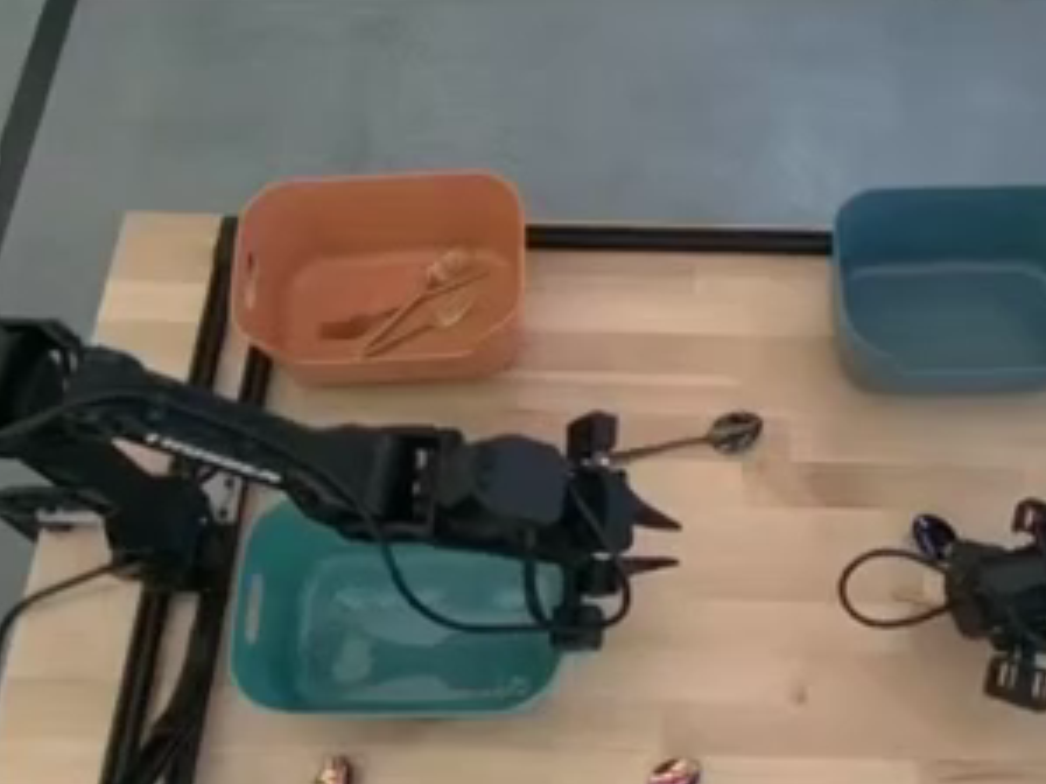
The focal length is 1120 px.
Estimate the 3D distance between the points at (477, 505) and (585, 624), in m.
0.14
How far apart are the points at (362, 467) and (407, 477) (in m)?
0.03
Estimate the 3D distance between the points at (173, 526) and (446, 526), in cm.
26.6
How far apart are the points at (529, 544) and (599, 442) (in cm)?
9.8
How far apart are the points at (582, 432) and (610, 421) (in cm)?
2.4
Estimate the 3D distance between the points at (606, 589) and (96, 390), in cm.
37.4
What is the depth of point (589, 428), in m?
0.86
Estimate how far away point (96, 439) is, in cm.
69.3
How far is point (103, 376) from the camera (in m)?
0.68
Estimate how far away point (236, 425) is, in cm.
72.0
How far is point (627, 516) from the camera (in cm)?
79.7
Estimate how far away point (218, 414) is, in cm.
71.5
